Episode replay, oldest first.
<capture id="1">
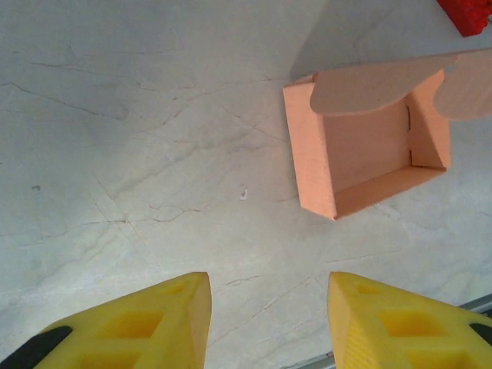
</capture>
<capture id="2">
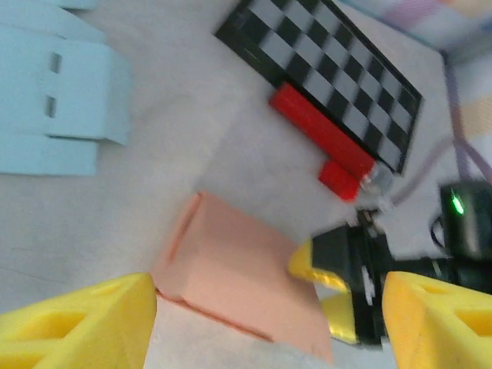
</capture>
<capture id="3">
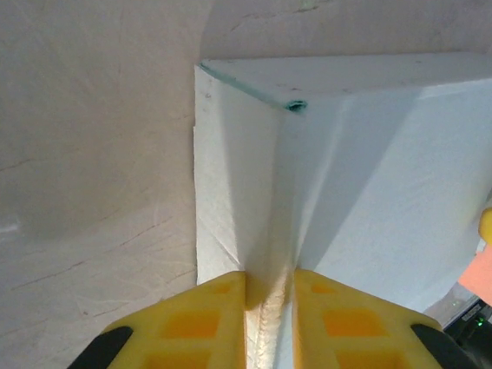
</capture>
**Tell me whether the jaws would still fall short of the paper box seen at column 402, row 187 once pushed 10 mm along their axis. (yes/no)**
Yes

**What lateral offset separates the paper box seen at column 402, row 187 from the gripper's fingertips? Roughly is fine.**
Right by 42 mm

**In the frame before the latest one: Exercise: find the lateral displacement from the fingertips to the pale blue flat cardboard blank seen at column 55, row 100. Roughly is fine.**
Left by 196 mm

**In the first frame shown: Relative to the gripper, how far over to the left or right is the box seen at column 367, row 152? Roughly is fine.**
Right by 96 mm

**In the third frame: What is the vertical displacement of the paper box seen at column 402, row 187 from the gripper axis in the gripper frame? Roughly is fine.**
Up by 18 mm

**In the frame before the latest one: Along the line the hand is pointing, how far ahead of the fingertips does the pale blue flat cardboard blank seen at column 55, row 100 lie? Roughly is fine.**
239 mm

